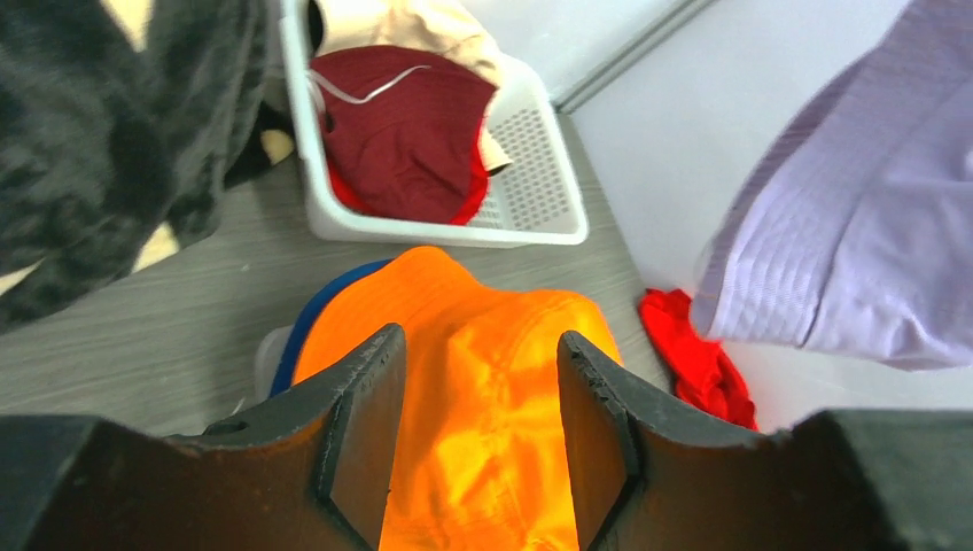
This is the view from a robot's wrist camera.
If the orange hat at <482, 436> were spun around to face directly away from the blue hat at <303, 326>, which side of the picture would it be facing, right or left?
right

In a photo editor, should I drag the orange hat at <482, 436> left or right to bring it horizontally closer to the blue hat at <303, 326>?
left

